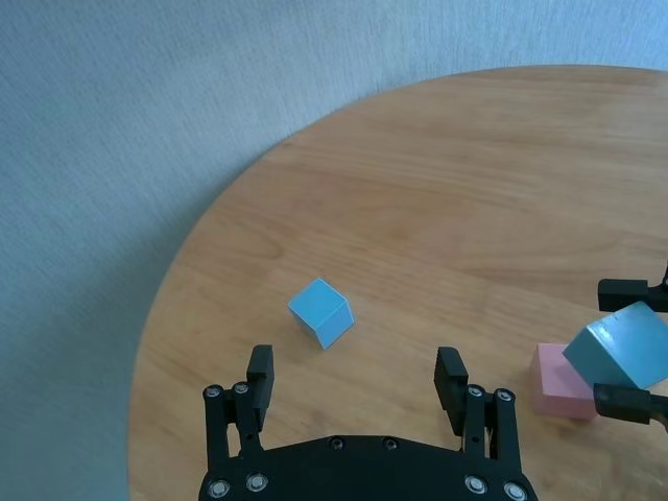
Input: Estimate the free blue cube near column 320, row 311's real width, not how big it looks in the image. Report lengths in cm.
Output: Something like 4.2 centimeters.
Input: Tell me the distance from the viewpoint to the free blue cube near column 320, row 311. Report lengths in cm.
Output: Approximately 27.3 centimeters.
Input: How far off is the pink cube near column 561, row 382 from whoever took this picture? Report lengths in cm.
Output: The camera is 21.2 centimeters from the pink cube near column 561, row 382.
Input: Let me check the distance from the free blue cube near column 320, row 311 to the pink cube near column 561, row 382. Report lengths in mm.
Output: Roughly 144 millimeters in a straight line.
